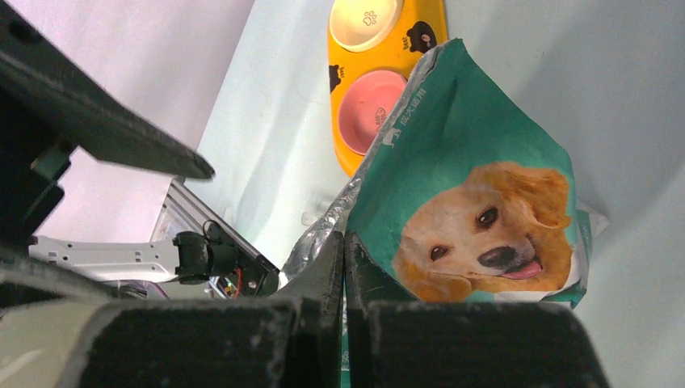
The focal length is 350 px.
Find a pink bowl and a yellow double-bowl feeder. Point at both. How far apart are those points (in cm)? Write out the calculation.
Pink bowl: at (374, 92), depth ≈ 54.5 cm
Yellow double-bowl feeder: at (384, 31), depth ≈ 51.3 cm
Gap in the image plane ≈ 8.2 cm
Depth gap = 54.5 - 51.3 = 3.2 cm
Straight-line distance = sqrt(gap in the image plane^2 + depth gap^2) = sqrt(8.2^2 + 3.2^2) = 8.8 cm
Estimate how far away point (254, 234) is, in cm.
69.2
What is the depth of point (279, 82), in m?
0.703
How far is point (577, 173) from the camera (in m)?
0.400
